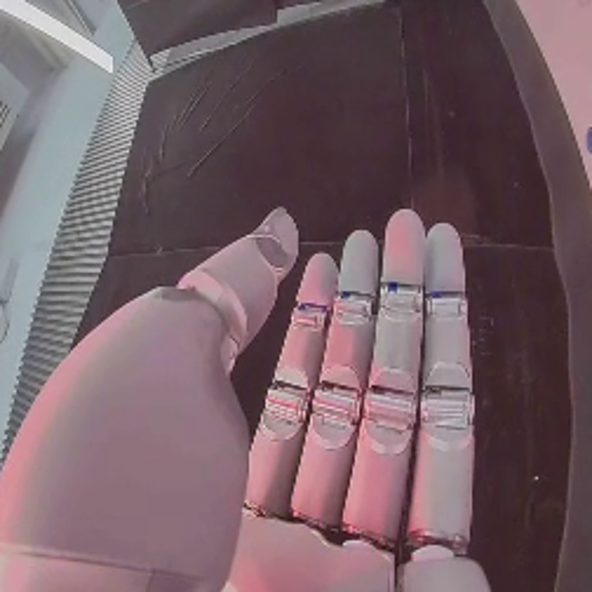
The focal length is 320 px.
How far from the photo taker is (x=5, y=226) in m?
1.39

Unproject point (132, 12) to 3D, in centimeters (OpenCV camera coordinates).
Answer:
(-64.5, -101.5, 108.6)

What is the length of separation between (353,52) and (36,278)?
1.52m

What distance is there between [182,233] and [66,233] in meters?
0.72

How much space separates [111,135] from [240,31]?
28.74 inches

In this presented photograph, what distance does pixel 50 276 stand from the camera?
115.3 centimetres

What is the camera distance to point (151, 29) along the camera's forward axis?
1160mm

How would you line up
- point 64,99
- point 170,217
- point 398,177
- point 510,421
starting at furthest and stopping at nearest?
point 64,99 > point 170,217 > point 398,177 > point 510,421

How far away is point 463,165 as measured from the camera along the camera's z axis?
75.3 cm

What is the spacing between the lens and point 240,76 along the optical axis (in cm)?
110.9

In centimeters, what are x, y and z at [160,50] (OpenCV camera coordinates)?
(-57.3, -93.0, 124.7)

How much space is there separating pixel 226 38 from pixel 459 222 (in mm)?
1120

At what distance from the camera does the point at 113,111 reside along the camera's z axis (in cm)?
140.0

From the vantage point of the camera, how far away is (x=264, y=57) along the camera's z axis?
1.10 m

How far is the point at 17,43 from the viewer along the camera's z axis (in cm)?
159.7

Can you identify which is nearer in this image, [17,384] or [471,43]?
[471,43]

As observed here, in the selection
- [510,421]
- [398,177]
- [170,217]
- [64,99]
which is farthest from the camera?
[64,99]

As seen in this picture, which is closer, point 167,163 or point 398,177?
point 398,177

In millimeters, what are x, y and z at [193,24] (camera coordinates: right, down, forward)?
(-385, -940, 1156)

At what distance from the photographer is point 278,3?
1104 millimetres

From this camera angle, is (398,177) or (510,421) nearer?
(510,421)

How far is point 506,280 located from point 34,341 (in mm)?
1650

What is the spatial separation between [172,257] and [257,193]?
0.994ft
